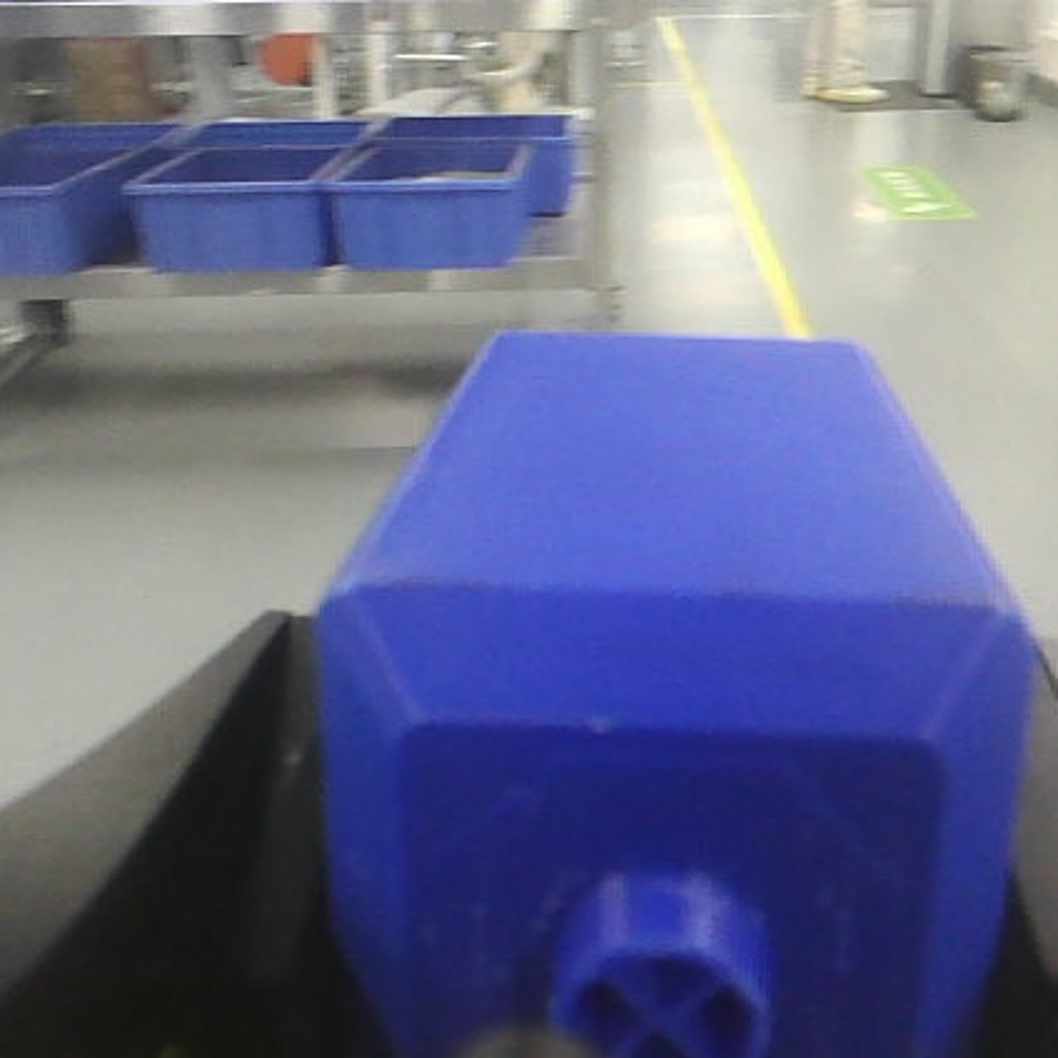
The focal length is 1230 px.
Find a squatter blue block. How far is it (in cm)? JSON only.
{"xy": [677, 502], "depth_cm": 9.1}
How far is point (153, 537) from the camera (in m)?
2.15
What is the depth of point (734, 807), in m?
0.07
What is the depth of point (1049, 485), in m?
2.31
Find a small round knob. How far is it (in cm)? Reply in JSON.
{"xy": [664, 999], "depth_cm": 7.3}
